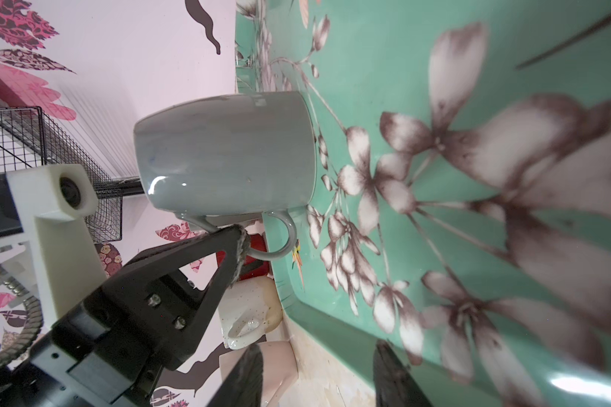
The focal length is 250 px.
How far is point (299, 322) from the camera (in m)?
0.239
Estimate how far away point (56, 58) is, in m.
0.418
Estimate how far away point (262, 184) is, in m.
0.164
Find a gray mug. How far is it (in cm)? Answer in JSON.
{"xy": [225, 152], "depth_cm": 14.8}
